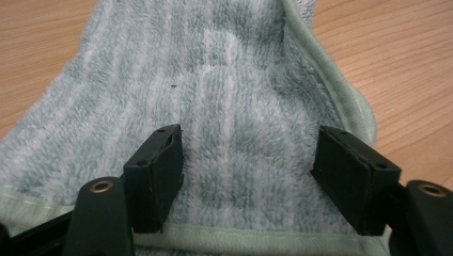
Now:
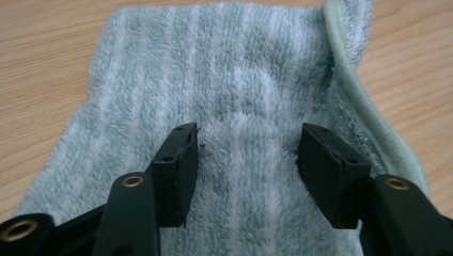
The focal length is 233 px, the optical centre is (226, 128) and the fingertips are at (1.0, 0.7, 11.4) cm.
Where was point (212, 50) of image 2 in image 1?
[185, 15]
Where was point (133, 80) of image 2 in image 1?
[115, 40]
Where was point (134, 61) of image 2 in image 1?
[118, 26]
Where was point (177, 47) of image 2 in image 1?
[156, 15]
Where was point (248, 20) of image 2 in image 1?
out of view
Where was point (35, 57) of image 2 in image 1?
[42, 39]
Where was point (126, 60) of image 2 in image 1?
[111, 25]
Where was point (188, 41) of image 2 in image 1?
[165, 9]
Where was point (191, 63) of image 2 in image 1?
[168, 27]
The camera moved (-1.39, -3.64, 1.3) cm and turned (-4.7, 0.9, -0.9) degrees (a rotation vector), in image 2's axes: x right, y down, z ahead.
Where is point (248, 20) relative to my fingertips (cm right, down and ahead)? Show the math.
In image 1: out of view, so can't triangulate
Estimated depth ~ 11.9 cm
Right of the camera = (x - centre x) * depth / focal length = (248 - 226) * 11.9 / 233 = 1.1 cm
Down from the camera = (y - centre y) * depth / focal length = (20 - 128) * 11.9 / 233 = -5.5 cm
From the fingertips = (right, down, depth) - fingertips = (1.1, -5.5, 11.9) - (1.0, 0.7, 11.4) = (0.1, -6.2, 0.5) cm
Between the fingers? no
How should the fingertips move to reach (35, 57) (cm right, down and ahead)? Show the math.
In image 1: (42, 39)
Lens distortion: small
Corrected for the turn = (42, 39) rotated by (4.7, -0.9, 0.9) degrees = (31, 12)
Disparity in y = 12 - 57 = -45 px
Pixels from centre = 12 - 128 = -116 px
Depth = (focal length * move down - pixels from centre * move ahead) / disparity = (233 * (-3.64) - (-116) * 1.3) / (-45) = (-848.12 - (-150.8)) / (-45) = -697.32 / (-45) = 15.5 cm
Right of the camera ~ -12.9 cm
Down from the camera ~ -4.8 cm
From the fingertips = (right, down, depth) - fingertips = (-12.9, -4.8, 15.5) - (1.0, 0.7, 11.4) = (-13.9, -5.5, 4.1) cm
Between the fingers? no
